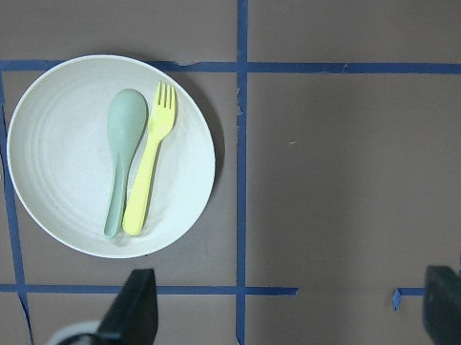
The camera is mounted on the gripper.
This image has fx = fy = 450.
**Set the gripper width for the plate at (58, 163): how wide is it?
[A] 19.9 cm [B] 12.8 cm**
A

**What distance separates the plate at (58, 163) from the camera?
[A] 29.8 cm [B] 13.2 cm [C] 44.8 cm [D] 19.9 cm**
C

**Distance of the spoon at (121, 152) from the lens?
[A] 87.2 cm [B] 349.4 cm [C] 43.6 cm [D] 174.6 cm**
C

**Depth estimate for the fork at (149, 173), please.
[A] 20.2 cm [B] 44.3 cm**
B

